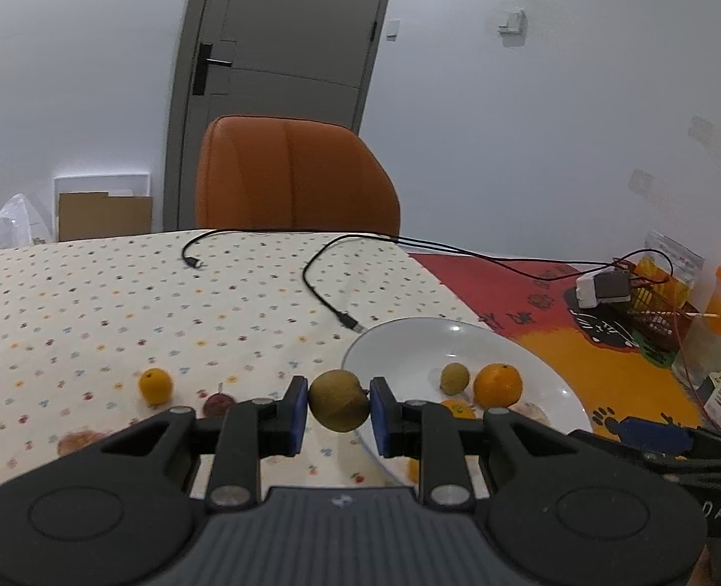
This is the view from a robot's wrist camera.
How far does the surface at <233, 395> lie from the point of view of this shot (cm)? Answer: 25.3 centimetres
Report the depth value at the surface at <260, 46>. Answer in cm. Answer: 131.4 centimetres
how far is the brownish-green fruit @ <339, 406> from the surface at <283, 370> in real life
Answer in cm. Answer: 16.7 centimetres
what depth is the brownish-green fruit @ <339, 406> at
Answer in cm. Answer: 13.4 centimetres
Which is closer to the camera if you compare the surface at <283, 370> and the surface at <435, 79>? Answer: The surface at <283, 370>
Tell me the distance from the camera to the surface at <528, 31>. Answer in cm. Answer: 81.6 centimetres
what is distance of the surface at <463, 317> to the camera
Answer in cm. Answer: 43.6 centimetres
